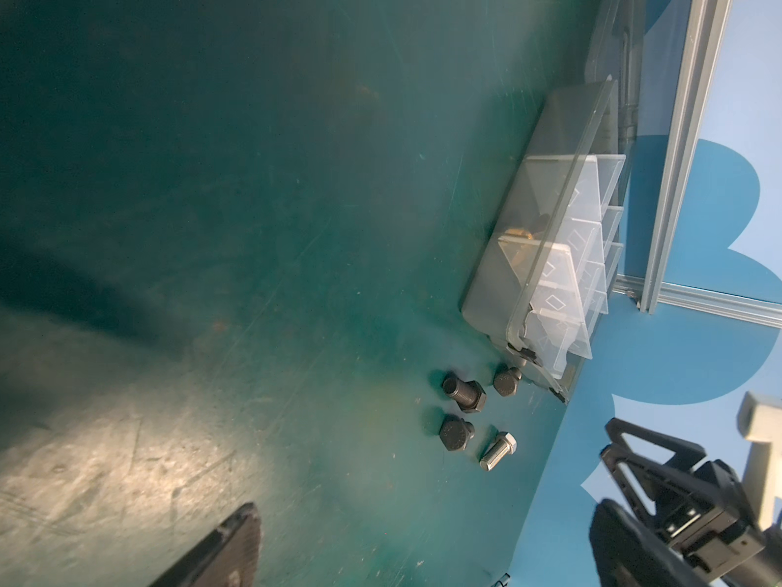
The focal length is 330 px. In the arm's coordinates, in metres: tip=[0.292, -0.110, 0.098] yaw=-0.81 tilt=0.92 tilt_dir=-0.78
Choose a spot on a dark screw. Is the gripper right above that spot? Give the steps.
Dark screw: pixel (455, 429)
Spot straight below the gripper: (275, 380)
Error right in the image ≈ 0.125 m
Error up in the image ≈ -0.116 m
Image right, in the arm's axes = (cos(yaw), sin(yaw)) = (cos(-0.81), sin(-0.81)) = (0.689, -0.724)
Image up, in the arm's axes = (-sin(yaw), cos(yaw)) = (0.724, 0.689)
Move = error right * image right + error up * image up = 0.125 * (0.689, -0.724) + (-0.116) * (0.724, 0.689) = (0.002, -0.170) m
Goal = tip + move = (0.292, -0.110) + (0.002, -0.170) = (0.294, -0.280) m
Distance to move = sqrt(0.002^2 + (-0.170)^2) = 0.170 m
Lined up (within 0.02 m)? 0.170 >= 0.02, so no
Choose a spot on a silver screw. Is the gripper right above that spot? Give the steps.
Silver screw: pixel (504, 446)
Spot straight below the gripper: (275, 380)
Error right in the image ≈ 0.225 m
Error up in the image ≈ -0.215 m
Image right, in the arm's axes = (cos(yaw), sin(yaw)) = (cos(-0.81), sin(-0.81)) = (0.689, -0.724)
Image up, in the arm's axes = (-sin(yaw), cos(yaw)) = (0.724, 0.689)
Move = error right * image right + error up * image up = 0.225 * (0.689, -0.724) + (-0.215) * (0.724, 0.689) = (-0.001, -0.311) m
Goal = tip + move = (0.292, -0.110) + (-0.001, -0.311) = (0.291, -0.421) m
Distance to move = sqrt((-0.001)^2 + (-0.311)^2) = 0.311 m
Lined up (within 0.02 m)? 0.311 >= 0.02, so no
